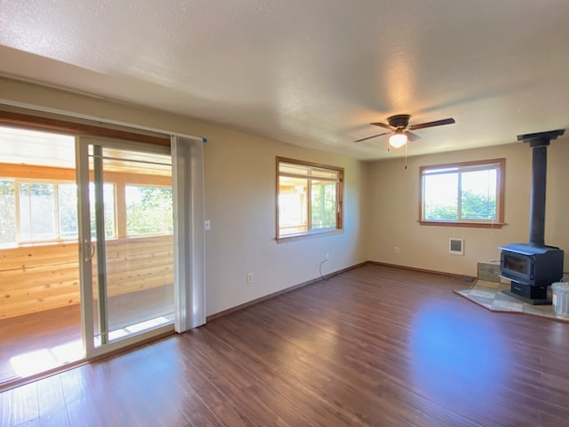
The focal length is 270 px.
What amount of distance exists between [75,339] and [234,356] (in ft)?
6.16

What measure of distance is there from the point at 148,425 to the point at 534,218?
549 centimetres

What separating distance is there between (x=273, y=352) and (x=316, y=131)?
2.75 m

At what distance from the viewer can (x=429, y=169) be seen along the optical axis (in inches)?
223

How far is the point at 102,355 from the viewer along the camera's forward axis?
8.42 feet

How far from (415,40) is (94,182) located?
2846 millimetres

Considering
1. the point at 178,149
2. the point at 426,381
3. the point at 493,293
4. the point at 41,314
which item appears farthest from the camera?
the point at 493,293

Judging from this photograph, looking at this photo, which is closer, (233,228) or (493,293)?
(233,228)

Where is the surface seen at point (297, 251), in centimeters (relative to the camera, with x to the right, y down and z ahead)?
(21, 67, 469)

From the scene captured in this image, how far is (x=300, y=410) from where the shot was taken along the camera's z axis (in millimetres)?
1928

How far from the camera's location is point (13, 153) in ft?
11.7

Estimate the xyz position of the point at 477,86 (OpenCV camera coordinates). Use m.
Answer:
(1.58, -1.04, 2.30)

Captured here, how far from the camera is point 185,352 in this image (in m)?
2.67

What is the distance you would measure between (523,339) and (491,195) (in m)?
2.90

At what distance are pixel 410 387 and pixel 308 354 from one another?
909 mm

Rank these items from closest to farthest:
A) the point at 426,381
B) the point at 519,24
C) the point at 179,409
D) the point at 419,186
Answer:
1. the point at 519,24
2. the point at 179,409
3. the point at 426,381
4. the point at 419,186

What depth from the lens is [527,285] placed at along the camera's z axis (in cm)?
400

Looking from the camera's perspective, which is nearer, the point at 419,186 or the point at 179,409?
the point at 179,409

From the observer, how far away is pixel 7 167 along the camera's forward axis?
409cm

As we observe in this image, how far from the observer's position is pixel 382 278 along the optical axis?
5.39 m

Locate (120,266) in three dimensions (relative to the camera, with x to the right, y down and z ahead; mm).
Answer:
(-1726, 559, 2788)

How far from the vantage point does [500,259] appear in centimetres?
462

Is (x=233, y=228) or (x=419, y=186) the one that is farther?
(x=419, y=186)
